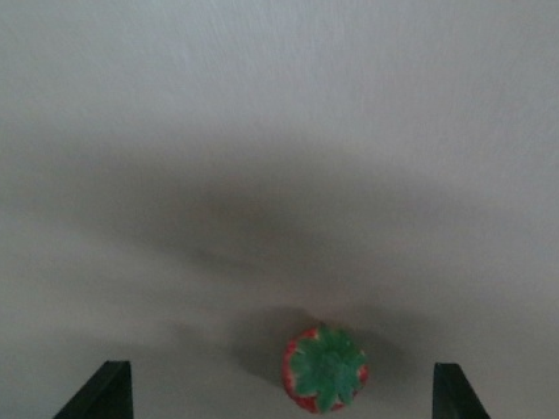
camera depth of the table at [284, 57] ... 18.0 centimeters
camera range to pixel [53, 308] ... 19.9 centimeters
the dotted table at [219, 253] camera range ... No dotted table visible
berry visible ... 1
